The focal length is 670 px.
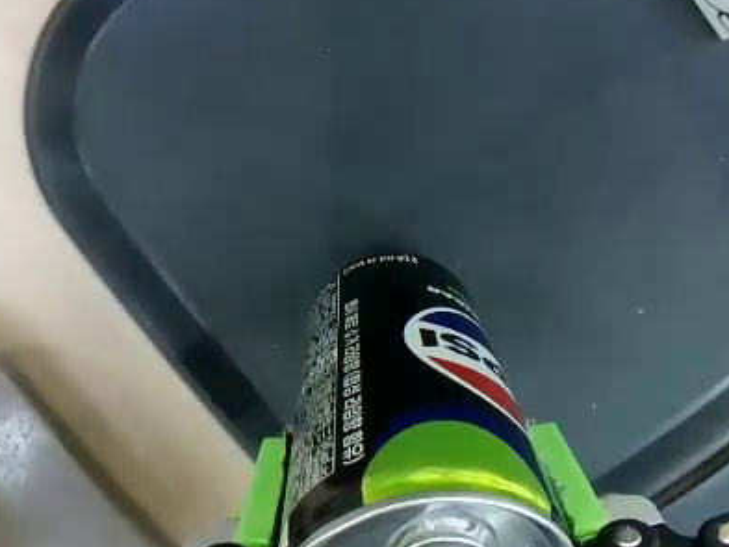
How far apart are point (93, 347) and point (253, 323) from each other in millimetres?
62

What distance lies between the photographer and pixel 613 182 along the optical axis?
8.30 inches

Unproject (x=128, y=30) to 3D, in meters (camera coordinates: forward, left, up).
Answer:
(0.198, 0.076, 0.079)

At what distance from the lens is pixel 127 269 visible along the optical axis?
21.7cm

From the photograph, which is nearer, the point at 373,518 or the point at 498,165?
the point at 373,518

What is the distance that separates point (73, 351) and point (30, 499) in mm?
77

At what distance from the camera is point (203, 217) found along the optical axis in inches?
8.49

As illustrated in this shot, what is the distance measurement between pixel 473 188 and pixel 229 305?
0.297 ft

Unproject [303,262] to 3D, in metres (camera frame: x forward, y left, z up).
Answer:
(0.220, 0.020, 0.004)

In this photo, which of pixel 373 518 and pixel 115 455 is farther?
pixel 115 455

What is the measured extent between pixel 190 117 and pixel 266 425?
0.361 ft

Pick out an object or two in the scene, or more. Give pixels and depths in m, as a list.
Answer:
- lime-marked Pepsi can (416, 449): 0.105 m

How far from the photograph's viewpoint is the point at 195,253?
21.9 cm

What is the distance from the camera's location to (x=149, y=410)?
0.238 meters

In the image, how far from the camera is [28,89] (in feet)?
0.660

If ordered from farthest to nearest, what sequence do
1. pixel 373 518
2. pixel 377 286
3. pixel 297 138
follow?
pixel 297 138 > pixel 377 286 > pixel 373 518

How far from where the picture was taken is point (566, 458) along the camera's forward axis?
0.122 meters

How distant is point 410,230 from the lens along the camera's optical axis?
21.6 centimetres
